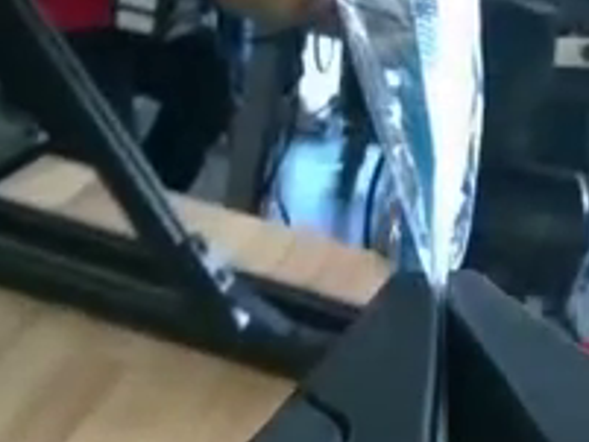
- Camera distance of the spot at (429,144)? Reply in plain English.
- 10.2 cm from the camera.
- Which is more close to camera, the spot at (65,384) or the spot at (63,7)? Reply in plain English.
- Should be the spot at (65,384).
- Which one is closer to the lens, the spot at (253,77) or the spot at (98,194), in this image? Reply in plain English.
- The spot at (98,194) is the nearer one.
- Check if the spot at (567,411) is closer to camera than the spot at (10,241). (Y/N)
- Y
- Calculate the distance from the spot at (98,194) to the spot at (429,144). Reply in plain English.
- About 61.9 cm, straight-line.
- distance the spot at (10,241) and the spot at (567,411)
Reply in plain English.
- About 57.7 cm.
